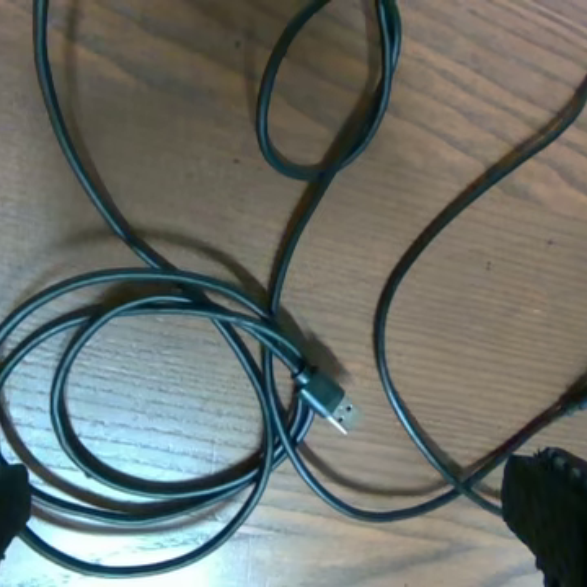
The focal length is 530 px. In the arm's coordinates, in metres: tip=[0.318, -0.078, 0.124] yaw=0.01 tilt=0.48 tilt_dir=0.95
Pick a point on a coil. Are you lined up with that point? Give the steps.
Coil: pixel (131, 406)
Spot straight below the gripper: (169, 349)
Error right in the picture ≈ -0.015 m
Error up in the picture ≈ -0.024 m
Picture right, in the arm's axes = (cos(yaw), sin(yaw)) = (cos(0.01), sin(0.01)) = (1.000, 0.010)
Picture up, in the arm's axes = (-sin(yaw), cos(yaw)) = (-0.010, 1.000)
Move = error right × picture right + error up × picture up = -0.015 × (1.000, 0.010) + (-0.024) × (-0.010, 1.000) = (-0.015, -0.024) m
New position = tip + move = (0.318, -0.078) + (-0.015, -0.024) = (0.303, -0.102) m
Distance to move = √((-0.015)² + (-0.024)²) = 0.028 m
Lined up (within 0.02 m)? 0.028 ≥ 0.02, so no
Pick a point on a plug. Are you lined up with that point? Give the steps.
Plug: pixel (330, 400)
Spot straight below the gripper: (169, 349)
Error right in the picture ≈ 0.069 m
Error up in the picture ≈ -0.024 m
Picture right, in the arm's axes = (cos(yaw), sin(yaw)) = (cos(0.01), sin(0.01)) = (1.000, 0.010)
Picture up, in the arm's axes = (-sin(yaw), cos(yaw)) = (-0.010, 1.000)
Move = error right × picture right + error up × picture up = 0.069 × (1.000, 0.010) + (-0.024) × (-0.010, 1.000) = (0.069, -0.023) m
New position = tip + move = (0.318, -0.078) + (0.069, -0.023) = (0.387, -0.101) m
Distance to move = √(0.069² + (-0.023)²) = 0.073 m
Lined up (within 0.02 m)? 0.073 ≥ 0.02, so no
